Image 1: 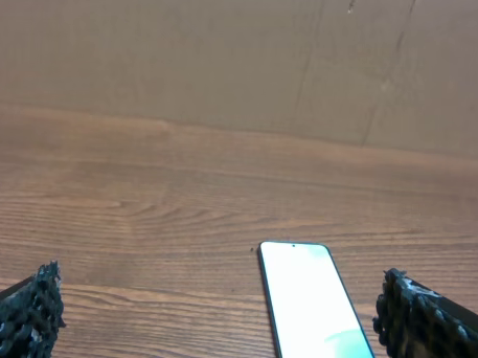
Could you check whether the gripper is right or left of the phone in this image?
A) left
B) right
A
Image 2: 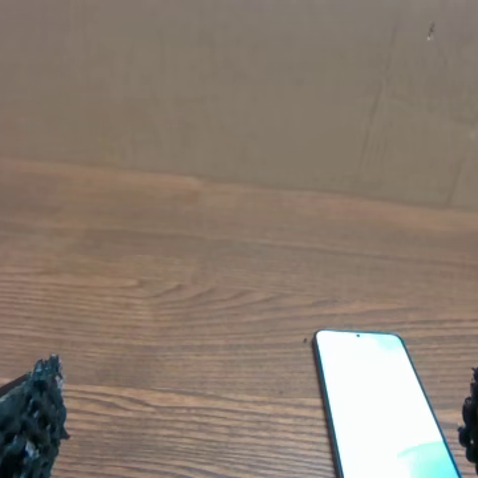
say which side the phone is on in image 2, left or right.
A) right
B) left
A
